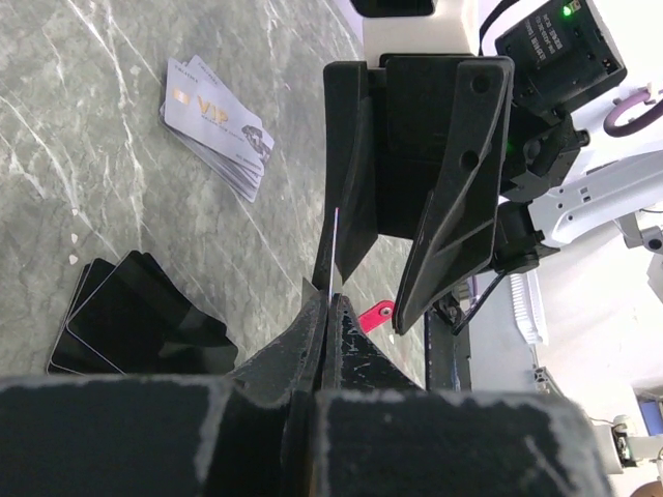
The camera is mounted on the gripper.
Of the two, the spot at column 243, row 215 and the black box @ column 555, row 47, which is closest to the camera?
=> the black box @ column 555, row 47
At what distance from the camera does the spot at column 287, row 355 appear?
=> 9.1 cm
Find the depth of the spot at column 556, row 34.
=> 23.9 cm
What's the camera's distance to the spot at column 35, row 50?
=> 22.9 cm
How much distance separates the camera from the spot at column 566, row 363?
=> 200.7 cm
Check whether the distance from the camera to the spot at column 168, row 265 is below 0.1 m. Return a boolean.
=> false
